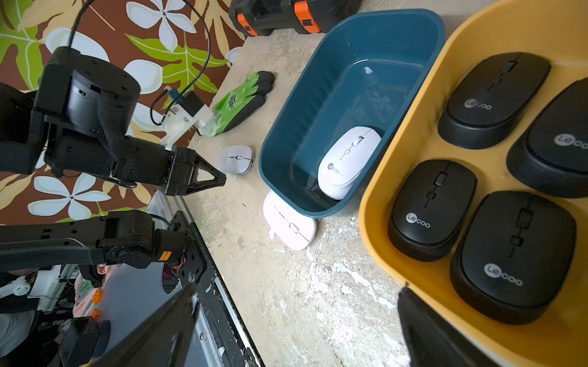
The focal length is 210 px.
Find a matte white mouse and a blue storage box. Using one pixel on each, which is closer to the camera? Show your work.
Matte white mouse: pixel (341, 164), depth ≈ 26.0 cm
Blue storage box: pixel (370, 63), depth ≈ 31.0 cm
Depths: 26.0 < 31.0
Answer: matte white mouse
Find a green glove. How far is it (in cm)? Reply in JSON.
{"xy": [246, 98], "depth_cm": 46.7}
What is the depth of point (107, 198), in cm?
59.7
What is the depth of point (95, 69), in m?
0.21
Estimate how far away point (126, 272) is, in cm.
61.8
